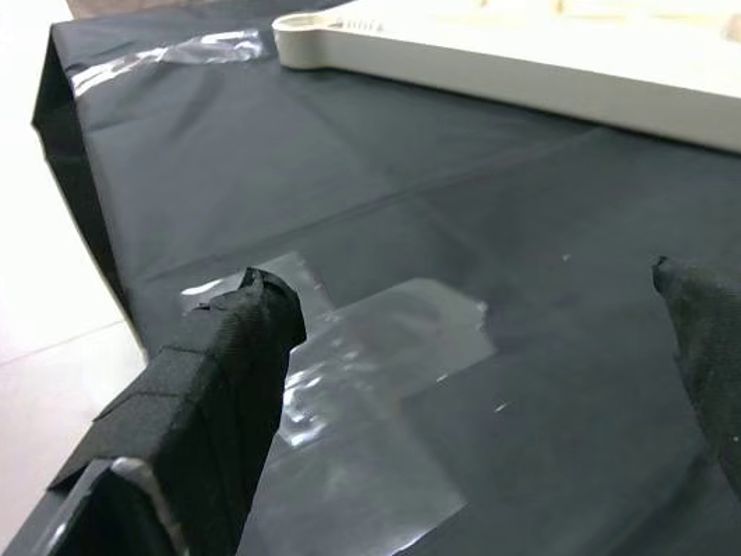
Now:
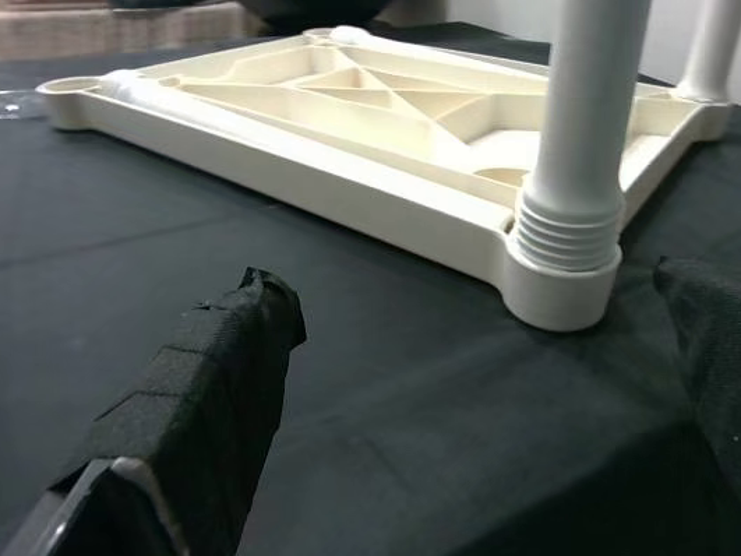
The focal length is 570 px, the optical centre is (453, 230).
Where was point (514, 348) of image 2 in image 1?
out of view
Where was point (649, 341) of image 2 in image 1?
out of view
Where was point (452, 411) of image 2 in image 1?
out of view
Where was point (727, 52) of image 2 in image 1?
out of view
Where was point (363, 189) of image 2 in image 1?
[739, 102]
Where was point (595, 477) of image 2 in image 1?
out of view
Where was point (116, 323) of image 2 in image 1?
[578, 242]
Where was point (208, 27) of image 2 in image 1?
out of view
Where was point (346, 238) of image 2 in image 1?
[709, 154]
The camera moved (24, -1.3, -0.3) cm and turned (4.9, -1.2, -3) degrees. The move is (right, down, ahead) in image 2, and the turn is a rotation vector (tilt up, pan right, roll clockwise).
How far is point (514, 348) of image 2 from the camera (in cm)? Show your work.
Match in image 1: out of view, so can't triangulate
Depth by eye ≈ 27.2 cm
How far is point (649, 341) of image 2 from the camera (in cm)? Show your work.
Match in image 1: out of view, so can't triangulate
Depth by eye ≈ 27.6 cm
